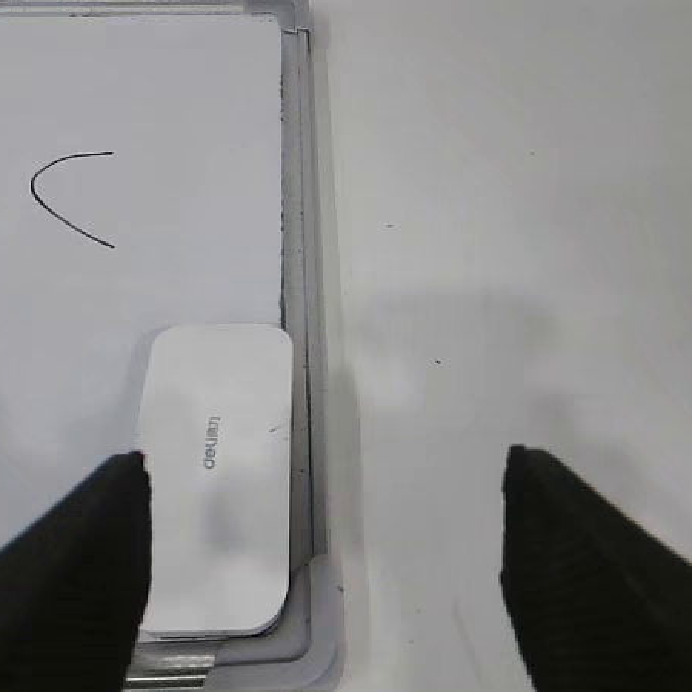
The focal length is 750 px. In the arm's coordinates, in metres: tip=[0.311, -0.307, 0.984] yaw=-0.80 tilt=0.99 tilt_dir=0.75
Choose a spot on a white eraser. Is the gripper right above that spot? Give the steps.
White eraser: pixel (214, 479)
Spot straight below the gripper: (301, 679)
Error right in the image ≈ -0.034 m
Error up in the image ≈ 0.067 m
Image right, in the arm's axes = (cos(yaw), sin(yaw)) = (cos(-0.80), sin(-0.80)) = (0.697, -0.717)
Image up, in the arm's axes = (-sin(yaw), cos(yaw)) = (0.717, 0.697)
Move = error right × image right + error up × image up = -0.034 × (0.697, -0.717) + 0.067 × (0.717, 0.697) = (0.024, 0.071) m
New position = tip + move = (0.311, -0.307) + (0.024, 0.071) = (0.335, -0.236) m
Length of the move = √(0.024² + 0.071²) = 0.075 m
Lined up (within 0.02 m)? 0.075 ≥ 0.02, so no
